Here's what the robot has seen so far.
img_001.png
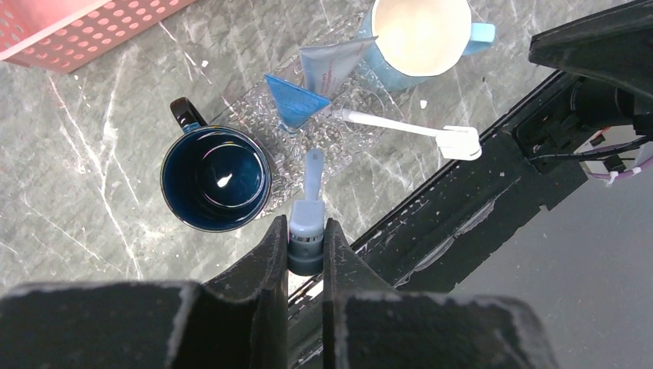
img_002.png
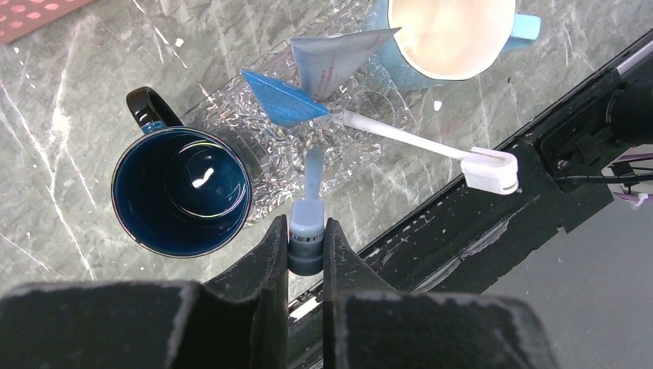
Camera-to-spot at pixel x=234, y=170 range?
That's 11.7 inches.
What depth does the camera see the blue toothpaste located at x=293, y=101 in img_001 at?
Looks like 9.4 inches.
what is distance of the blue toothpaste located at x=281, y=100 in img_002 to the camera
Somewhere near 6.8 inches.
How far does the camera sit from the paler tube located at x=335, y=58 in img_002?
Its depth is about 6.6 inches.
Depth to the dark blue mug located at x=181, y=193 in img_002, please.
It's 11.5 inches away.
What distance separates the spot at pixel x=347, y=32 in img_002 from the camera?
It's about 12.0 inches away.
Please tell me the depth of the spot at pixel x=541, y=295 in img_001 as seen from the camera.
The camera is 16.6 inches from the spot at pixel x=541, y=295 in img_001.
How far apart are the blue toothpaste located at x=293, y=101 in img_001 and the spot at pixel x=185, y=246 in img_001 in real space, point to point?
Roughly 8.7 inches.
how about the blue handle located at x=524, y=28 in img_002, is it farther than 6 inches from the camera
yes
